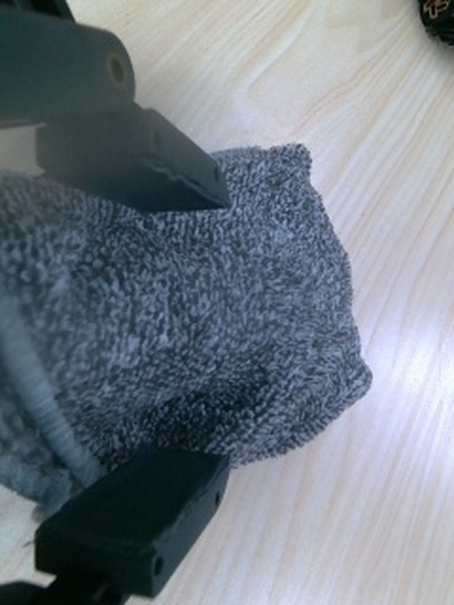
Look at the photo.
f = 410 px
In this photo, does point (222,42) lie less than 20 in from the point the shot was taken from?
yes

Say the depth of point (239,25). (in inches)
6.9

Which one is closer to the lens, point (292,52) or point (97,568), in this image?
point (97,568)

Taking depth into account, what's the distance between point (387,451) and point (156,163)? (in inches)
7.4

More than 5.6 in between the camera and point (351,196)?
yes

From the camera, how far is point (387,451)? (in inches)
8.0

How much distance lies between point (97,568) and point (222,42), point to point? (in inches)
7.2

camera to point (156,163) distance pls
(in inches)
2.8

